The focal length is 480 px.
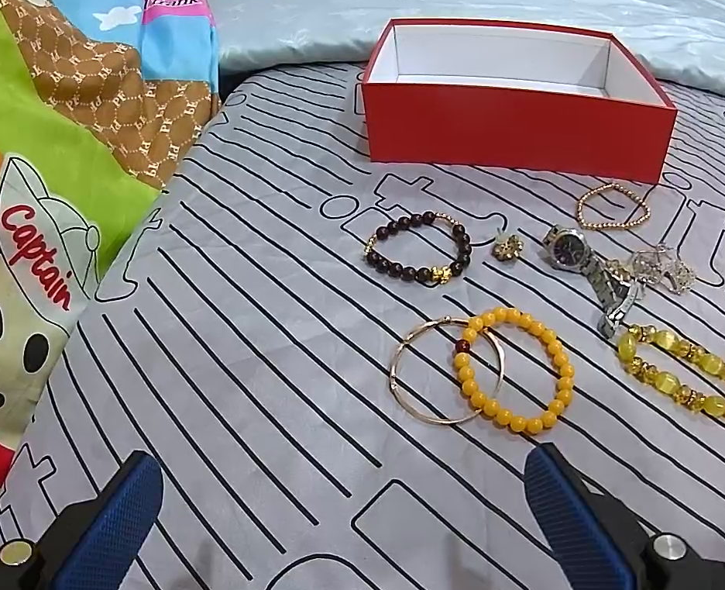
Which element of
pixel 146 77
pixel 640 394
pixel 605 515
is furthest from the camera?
pixel 146 77

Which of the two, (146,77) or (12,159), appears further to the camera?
(146,77)

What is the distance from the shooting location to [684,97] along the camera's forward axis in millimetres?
415

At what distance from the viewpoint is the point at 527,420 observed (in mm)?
202

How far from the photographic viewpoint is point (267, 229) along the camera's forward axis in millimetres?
309

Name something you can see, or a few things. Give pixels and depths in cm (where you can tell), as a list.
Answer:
- thin gold bangle [446,370]
- yellow crystal bracelet [687,372]
- watch [586,265]: 26.1 cm
- orange bead bracelet [513,370]
- gold bead bracelet [611,208]
- dark bead bracelet [418,248]

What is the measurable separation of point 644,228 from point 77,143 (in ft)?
1.465

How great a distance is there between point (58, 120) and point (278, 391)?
0.306 m

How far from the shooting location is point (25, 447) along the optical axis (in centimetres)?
21.1

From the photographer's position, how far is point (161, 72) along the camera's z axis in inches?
18.52

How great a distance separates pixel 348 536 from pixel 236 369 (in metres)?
0.105

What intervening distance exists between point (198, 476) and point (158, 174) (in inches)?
13.98

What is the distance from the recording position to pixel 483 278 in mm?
267

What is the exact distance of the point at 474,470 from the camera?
0.635ft

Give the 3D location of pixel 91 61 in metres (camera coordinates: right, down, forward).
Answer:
(-0.277, -0.246, 0.393)

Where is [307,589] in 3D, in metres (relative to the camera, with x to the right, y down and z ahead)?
(-0.021, 0.117, 0.164)

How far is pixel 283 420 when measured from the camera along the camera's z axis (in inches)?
8.59

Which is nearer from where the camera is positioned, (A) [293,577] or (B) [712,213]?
(A) [293,577]
